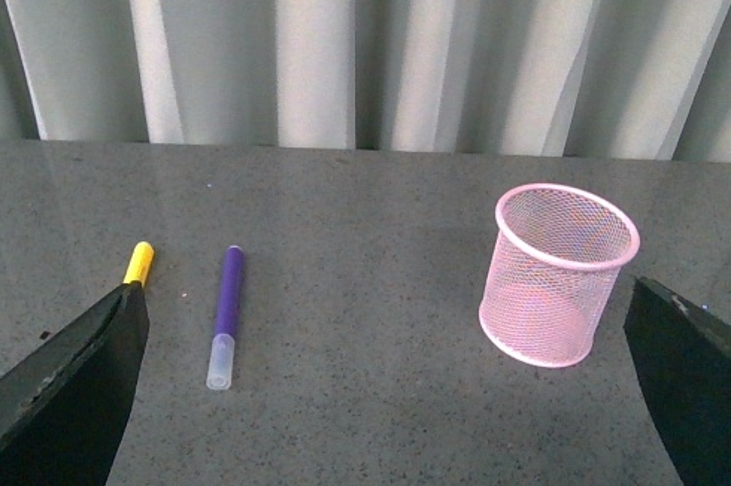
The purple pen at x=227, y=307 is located 0.353 meters from the end effector's fingertips.
